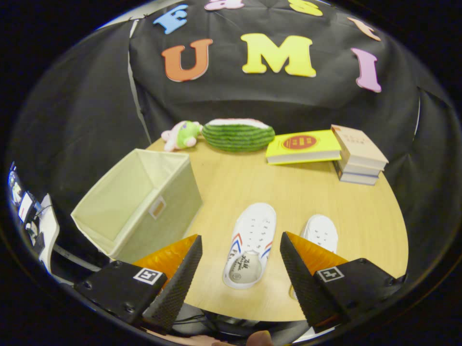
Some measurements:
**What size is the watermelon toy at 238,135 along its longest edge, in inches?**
11.7 inches

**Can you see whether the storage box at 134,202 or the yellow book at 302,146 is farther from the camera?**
The yellow book

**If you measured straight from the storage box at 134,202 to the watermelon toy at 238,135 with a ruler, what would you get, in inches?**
17.4 inches

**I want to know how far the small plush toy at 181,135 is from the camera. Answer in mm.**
619 millimetres

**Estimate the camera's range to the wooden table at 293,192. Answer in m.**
0.432 metres

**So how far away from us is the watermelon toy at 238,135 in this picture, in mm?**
556 millimetres

